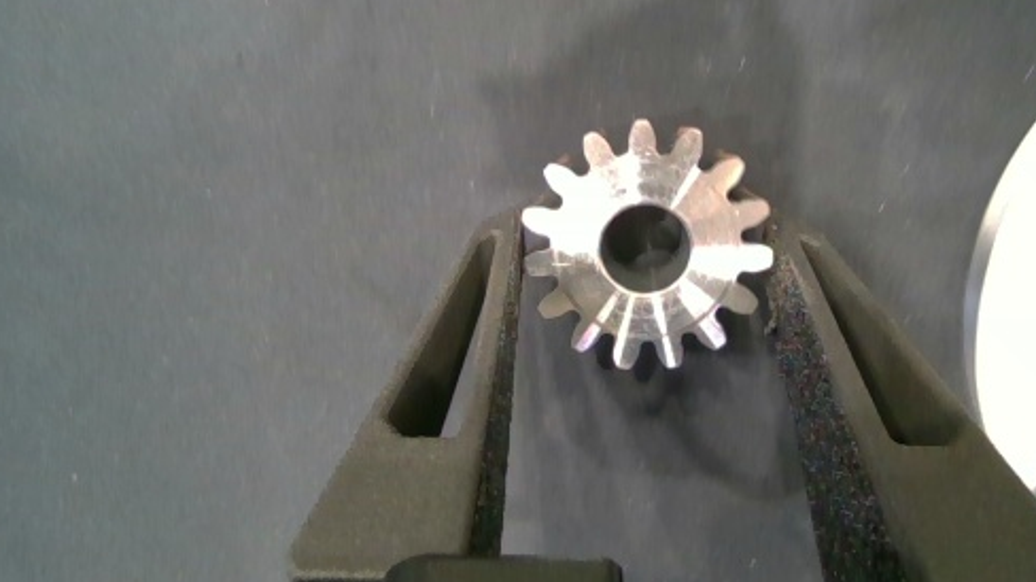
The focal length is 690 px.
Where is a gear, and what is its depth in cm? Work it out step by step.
Location: (648, 255)
Edge pixels: (641, 119), (652, 342)
Size in pixels = √((652 − 641)² + (342 − 119)²) = 223 px
Real size ≈ 3.8 cm
Distance = focal length × real size / size in pixels = 690 × 3.8 / 223 = 11.8 cm
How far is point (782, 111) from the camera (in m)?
0.133
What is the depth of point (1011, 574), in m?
0.064
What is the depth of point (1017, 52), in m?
0.129
